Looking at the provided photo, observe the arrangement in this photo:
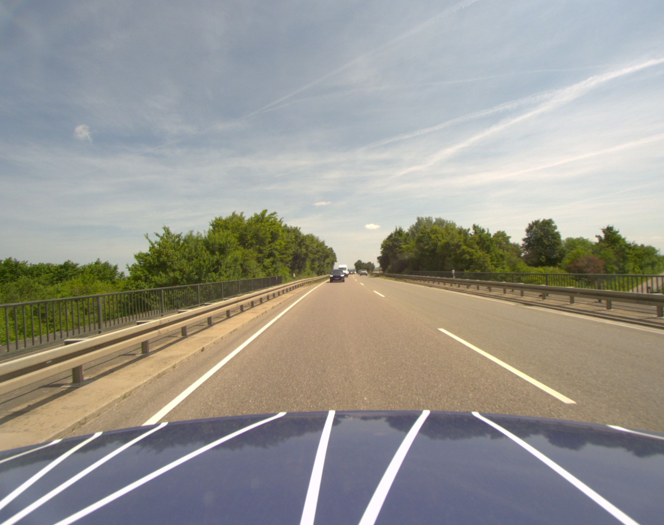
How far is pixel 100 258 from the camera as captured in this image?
3560 cm

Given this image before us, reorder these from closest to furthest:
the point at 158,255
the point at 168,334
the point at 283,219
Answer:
1. the point at 168,334
2. the point at 158,255
3. the point at 283,219

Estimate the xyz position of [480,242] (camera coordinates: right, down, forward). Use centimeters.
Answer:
(1659, -220, 3122)

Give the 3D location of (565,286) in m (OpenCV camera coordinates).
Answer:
(9.47, 1.00, 11.28)

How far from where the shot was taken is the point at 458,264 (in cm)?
2895

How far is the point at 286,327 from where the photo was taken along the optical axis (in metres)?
8.24

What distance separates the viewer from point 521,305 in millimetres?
11193

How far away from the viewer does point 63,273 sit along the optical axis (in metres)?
31.0

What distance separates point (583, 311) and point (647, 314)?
1389 mm

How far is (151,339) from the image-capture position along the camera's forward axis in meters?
4.90

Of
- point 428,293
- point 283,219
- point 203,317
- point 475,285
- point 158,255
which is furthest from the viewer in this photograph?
point 283,219

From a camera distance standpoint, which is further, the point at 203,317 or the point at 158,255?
the point at 158,255

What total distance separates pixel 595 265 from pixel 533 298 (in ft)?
160

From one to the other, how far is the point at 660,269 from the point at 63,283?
12360 cm

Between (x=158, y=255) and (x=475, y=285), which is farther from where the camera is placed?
(x=158, y=255)

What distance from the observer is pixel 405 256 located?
49.3 meters

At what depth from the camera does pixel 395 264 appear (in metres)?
54.3

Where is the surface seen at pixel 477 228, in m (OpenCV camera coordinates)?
(16.75, -3.89, 32.21)

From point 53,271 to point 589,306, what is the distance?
153 feet

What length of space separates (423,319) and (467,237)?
2449 centimetres

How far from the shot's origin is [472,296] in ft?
49.4

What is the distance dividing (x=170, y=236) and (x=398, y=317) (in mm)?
17845

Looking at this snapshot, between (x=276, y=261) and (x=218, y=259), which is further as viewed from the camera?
(x=276, y=261)
